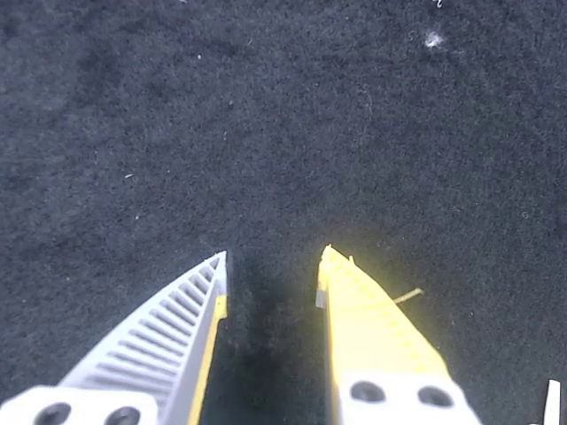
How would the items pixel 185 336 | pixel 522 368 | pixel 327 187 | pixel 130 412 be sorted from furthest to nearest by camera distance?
pixel 522 368 → pixel 327 187 → pixel 185 336 → pixel 130 412

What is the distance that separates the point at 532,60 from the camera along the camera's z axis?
18.4 cm

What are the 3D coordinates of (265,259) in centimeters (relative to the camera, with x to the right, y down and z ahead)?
(-0.6, 1.8, 15.2)

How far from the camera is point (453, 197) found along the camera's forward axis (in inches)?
6.82

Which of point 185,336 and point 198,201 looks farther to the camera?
point 198,201

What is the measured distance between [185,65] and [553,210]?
174 mm

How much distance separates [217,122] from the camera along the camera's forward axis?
0.148m

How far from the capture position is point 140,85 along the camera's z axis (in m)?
0.142

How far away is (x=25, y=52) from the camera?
0.132m

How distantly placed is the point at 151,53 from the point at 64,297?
0.089 metres

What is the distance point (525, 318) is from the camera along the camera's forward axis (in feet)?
0.595

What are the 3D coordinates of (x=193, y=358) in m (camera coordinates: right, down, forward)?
(-0.020, 0.032, 0.089)

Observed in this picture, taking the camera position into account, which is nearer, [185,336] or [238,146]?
[185,336]

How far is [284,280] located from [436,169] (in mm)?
80

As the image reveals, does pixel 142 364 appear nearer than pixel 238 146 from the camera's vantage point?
Yes

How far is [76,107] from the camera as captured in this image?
13.7 centimetres

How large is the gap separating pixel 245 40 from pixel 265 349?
0.384 feet

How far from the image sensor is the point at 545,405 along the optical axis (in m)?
0.183

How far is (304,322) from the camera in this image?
156mm

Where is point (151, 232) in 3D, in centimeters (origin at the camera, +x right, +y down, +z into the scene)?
(-4.7, 0.7, 14.2)

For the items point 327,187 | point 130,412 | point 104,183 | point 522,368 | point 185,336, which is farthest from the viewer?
point 522,368

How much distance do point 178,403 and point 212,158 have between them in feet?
0.299

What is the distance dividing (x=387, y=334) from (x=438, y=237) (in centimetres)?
8.9
